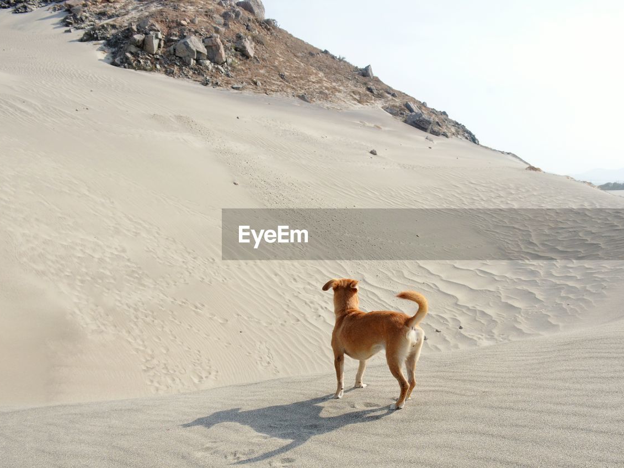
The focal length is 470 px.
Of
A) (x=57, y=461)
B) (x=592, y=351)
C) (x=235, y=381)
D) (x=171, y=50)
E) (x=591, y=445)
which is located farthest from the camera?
(x=171, y=50)

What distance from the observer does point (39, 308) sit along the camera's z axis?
23.5 feet

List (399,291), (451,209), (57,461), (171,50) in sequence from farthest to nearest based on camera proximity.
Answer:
1. (171,50)
2. (451,209)
3. (399,291)
4. (57,461)

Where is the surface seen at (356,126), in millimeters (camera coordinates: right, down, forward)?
(2455, -5948, 25853)

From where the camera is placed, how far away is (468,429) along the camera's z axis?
10.3ft

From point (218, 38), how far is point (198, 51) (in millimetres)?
1488

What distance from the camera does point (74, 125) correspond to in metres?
15.4

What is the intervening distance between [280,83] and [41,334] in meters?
24.8

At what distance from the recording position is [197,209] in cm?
1231

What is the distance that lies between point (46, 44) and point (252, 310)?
2667 centimetres

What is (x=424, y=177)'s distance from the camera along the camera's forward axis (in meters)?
18.2

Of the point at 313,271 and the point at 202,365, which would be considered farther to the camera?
the point at 313,271

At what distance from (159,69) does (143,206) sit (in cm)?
1748

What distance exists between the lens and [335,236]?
12681 millimetres

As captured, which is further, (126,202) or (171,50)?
(171,50)

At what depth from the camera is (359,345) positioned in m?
3.87

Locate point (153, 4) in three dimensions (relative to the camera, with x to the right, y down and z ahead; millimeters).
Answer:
(-10586, -15392, 31705)

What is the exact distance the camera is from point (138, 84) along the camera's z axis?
22.6 metres

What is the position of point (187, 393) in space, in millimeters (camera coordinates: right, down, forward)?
(-1490, 1912, 5656)

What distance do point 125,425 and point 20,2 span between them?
4077 centimetres

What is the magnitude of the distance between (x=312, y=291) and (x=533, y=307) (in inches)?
181

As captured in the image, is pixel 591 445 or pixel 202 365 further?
pixel 202 365

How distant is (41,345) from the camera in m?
6.58
